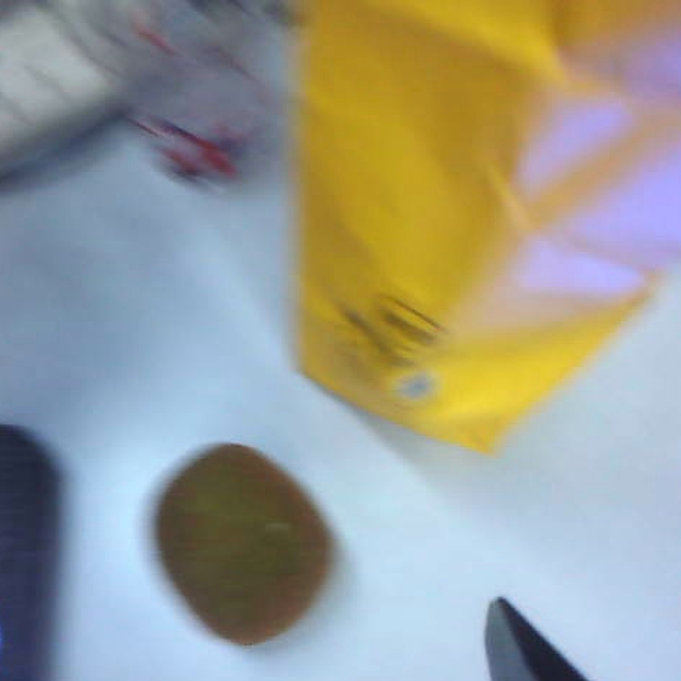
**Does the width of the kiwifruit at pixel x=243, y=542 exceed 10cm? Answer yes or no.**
no

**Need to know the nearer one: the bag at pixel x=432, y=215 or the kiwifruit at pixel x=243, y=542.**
the bag

